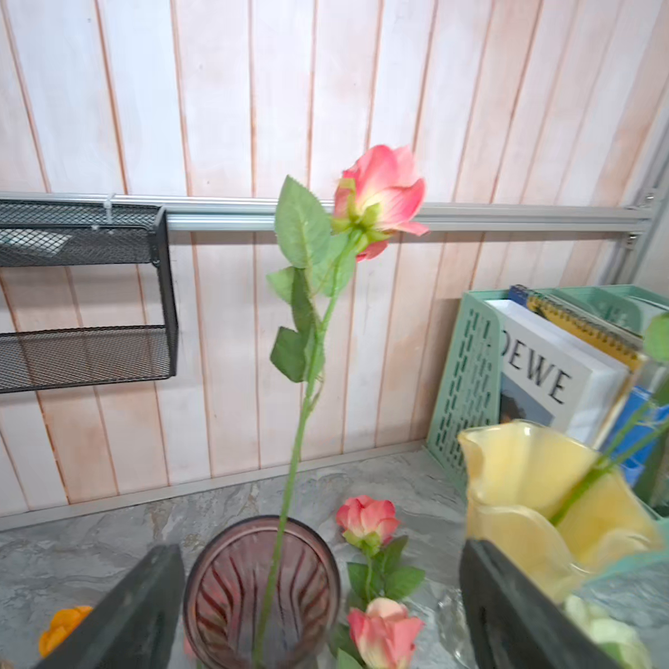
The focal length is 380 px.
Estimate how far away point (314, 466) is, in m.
0.600
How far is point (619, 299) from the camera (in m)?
0.563
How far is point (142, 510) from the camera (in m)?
0.515
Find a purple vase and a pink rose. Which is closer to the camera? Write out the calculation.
Purple vase: pixel (228, 575), depth ≈ 25.6 cm
Pink rose: pixel (384, 630), depth ≈ 34.7 cm
Compare the depths: 25.6 < 34.7
Answer: purple vase
